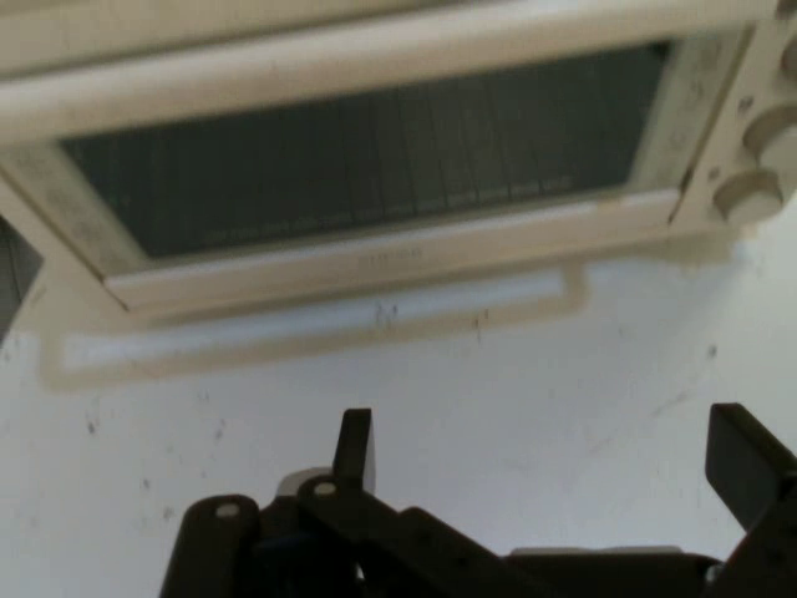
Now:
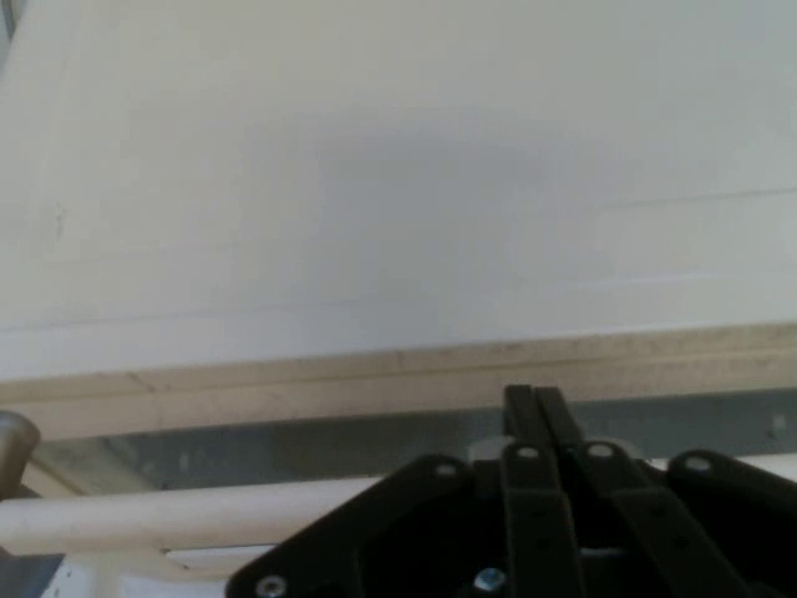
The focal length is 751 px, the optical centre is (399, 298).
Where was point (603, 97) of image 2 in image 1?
out of view
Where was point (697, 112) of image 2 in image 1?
out of view
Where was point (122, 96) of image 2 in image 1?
out of view
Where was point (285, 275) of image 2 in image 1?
out of view
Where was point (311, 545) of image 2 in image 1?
on the gripper
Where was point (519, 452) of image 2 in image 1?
on the gripper
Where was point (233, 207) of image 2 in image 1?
out of view
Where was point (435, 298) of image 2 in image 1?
out of view
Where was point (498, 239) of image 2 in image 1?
out of view
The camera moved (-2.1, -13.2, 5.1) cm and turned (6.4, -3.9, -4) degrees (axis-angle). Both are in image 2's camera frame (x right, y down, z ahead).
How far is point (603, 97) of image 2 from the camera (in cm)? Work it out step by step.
Match in image 1: out of view, so can't triangulate
Depth ≈ 32.0 cm
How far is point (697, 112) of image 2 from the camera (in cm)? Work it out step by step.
Match in image 1: out of view, so can't triangulate
Depth ≈ 31.1 cm
